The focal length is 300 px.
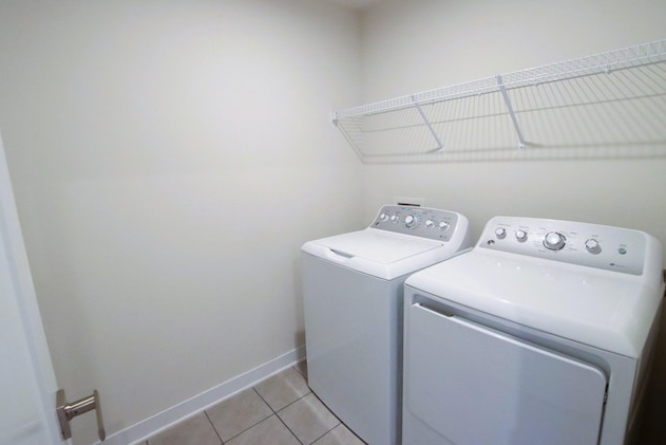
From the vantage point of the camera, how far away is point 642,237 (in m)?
1.09

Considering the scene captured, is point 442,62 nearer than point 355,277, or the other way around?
point 355,277

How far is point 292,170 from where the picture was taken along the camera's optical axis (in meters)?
1.97

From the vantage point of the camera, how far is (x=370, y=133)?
7.51 ft

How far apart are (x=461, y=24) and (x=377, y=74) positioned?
66cm

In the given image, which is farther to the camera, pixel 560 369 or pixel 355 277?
pixel 355 277

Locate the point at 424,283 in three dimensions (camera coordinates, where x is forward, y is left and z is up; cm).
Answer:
(112, -34, -23)

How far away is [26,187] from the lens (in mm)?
1210

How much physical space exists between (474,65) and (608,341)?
1.45 m

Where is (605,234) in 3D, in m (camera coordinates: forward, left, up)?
(1.14, -1.04, -0.04)

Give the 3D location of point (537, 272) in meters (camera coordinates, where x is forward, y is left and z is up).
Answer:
(1.13, -0.78, -0.19)

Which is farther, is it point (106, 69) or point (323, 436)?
point (323, 436)

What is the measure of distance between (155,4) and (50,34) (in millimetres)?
448

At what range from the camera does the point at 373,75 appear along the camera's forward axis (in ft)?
7.24

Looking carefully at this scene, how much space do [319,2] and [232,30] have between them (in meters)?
0.69

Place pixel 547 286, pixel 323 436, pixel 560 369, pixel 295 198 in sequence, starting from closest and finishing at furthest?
1. pixel 560 369
2. pixel 547 286
3. pixel 323 436
4. pixel 295 198

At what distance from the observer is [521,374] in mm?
873

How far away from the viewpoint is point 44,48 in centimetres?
119

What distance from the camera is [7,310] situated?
18.0 inches

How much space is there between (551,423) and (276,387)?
1.56 metres

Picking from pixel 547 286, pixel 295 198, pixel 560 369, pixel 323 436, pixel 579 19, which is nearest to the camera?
pixel 560 369

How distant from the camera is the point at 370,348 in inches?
53.5

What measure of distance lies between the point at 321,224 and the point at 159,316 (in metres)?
1.12
